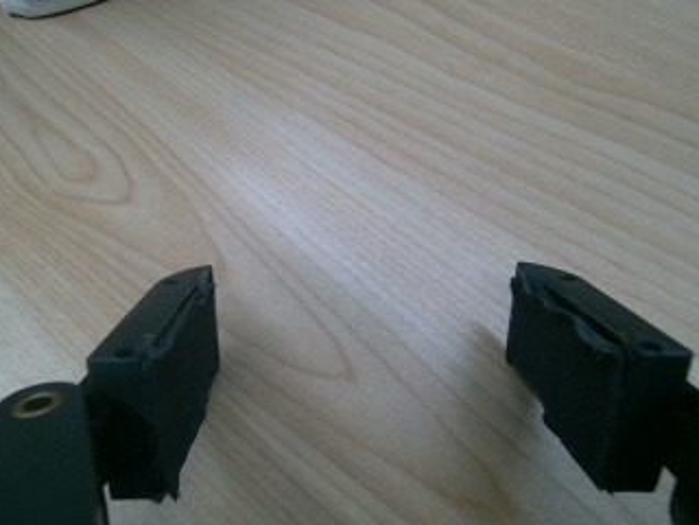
What distance is the spot at pixel column 468, row 267 from the camera at? A rough figure will do. Say it as you would aloud.
twelve centimetres
The spot at pixel column 108, row 329 or the spot at pixel column 588, row 226: which one is farther away from the camera?
the spot at pixel column 588, row 226
Which object lies further away from the lens, the spot at pixel column 378, row 191 or the spot at pixel column 479, row 88?
the spot at pixel column 479, row 88
In this image, is the spot at pixel column 123, row 257 over 7.6 centimetres away from the camera? Write 1 for yes and 0 for no.
1
Determine the distance from the spot at pixel column 505, row 414 to the spot at pixel column 378, row 191. A rough figure will do. Say it as you would aloud.
six centimetres
Tell me how far into the scene the spot at pixel column 505, row 414 sits, measured from the camera. A rough figure will do. Say it as you would aloud.
ten centimetres
